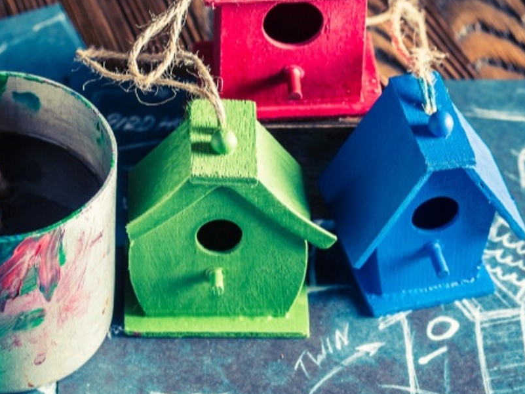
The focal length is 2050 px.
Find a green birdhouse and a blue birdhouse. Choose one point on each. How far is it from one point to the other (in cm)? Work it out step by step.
Green birdhouse: pixel (219, 233), depth ≈ 74.3 cm
Blue birdhouse: pixel (416, 201), depth ≈ 71.8 cm
Offset in the image plane ≈ 6.9 cm
Depth offset = 74.3 - 71.8 = 2.5 cm
Straight-line distance = √(offset in the image plane² + depth offset²) = √(6.9² + 2.5²) = 7.3 cm
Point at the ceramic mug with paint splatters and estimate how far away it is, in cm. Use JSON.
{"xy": [34, 242], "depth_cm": 66.5}
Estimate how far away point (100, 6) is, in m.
0.88
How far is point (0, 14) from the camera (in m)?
0.87
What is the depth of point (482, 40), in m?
0.86
